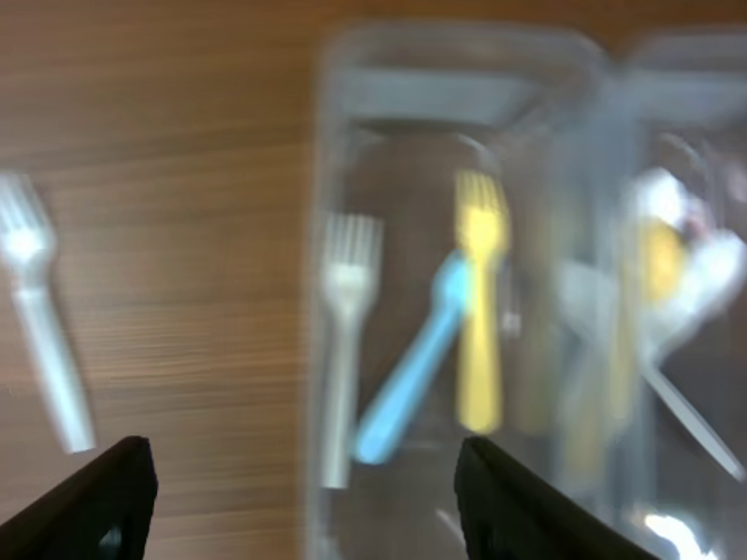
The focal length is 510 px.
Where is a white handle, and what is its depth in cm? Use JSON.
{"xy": [45, 336], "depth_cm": 31.5}
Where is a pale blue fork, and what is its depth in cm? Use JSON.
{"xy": [394, 405], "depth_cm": 31.8}
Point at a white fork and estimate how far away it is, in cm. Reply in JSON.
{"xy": [7, 204], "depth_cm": 31.9}
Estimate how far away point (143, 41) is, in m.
0.325
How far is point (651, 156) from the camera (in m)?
0.327
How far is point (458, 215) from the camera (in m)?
0.324
